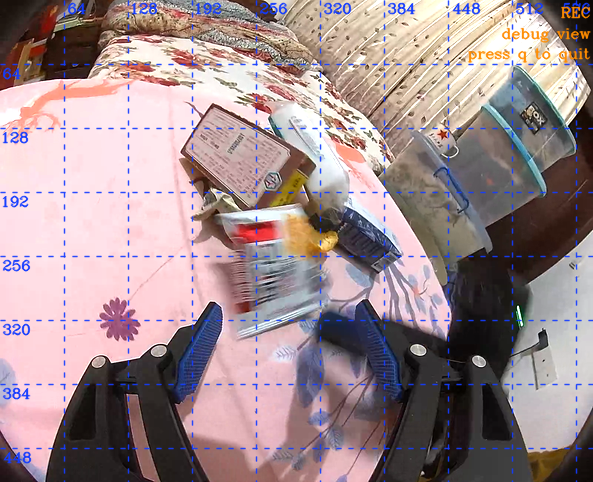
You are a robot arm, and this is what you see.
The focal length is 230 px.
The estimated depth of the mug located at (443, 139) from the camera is 21.2 in.
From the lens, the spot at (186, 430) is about 3.5 in away.
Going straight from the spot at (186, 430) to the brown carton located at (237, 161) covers 7.2 in.
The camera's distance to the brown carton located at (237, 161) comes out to 6.2 in.
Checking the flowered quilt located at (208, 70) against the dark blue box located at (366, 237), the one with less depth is the dark blue box.
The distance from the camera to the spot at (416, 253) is 17.1 in.
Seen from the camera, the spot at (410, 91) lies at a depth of 39.4 in.
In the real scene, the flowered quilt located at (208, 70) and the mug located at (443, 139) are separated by 31.3 in, point to point.
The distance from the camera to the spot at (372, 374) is 7.7 in.
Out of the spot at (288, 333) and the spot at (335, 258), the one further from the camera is the spot at (335, 258).
